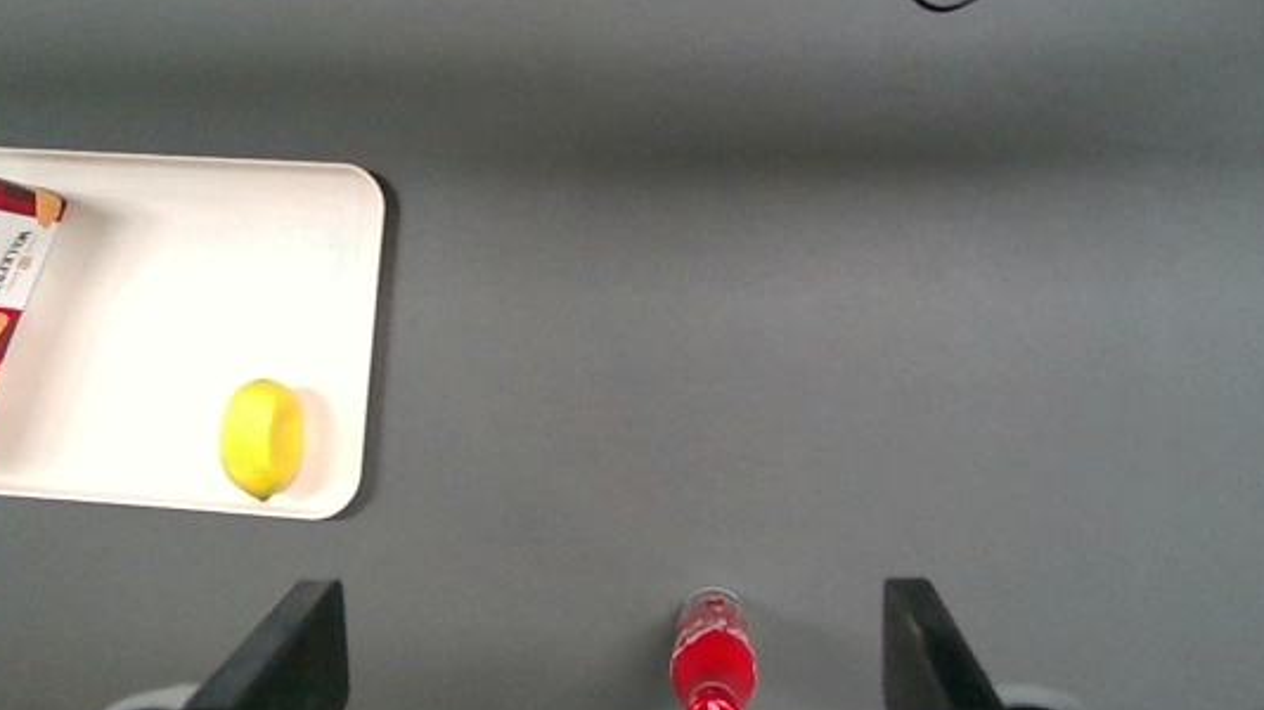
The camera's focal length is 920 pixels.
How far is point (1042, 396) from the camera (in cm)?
66.8
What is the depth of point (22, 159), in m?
0.728
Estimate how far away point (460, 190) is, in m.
0.709
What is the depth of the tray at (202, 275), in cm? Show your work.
Actual size ≈ 27.1 cm
Edges: (126, 503), (154, 156)
Size in the image = √((154 − 126)² + (503 − 156)²) = 348 px
Depth = focal length × actual size ÷ size in the image = 920 × 27.1 ÷ 348 = 71.6 cm
